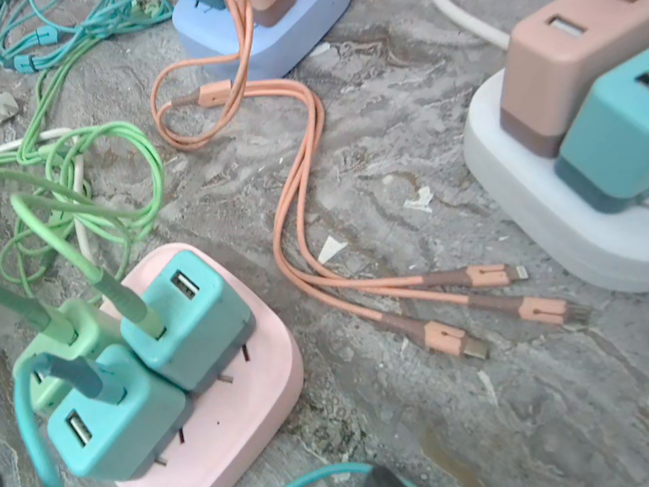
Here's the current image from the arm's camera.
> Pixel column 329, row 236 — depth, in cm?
~24.6 cm.
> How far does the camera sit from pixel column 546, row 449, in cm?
~19.9 cm.
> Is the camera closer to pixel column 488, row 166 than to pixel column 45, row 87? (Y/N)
Y.
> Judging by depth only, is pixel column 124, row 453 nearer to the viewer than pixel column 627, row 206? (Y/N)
Y.
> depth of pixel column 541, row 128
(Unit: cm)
~19.7 cm.
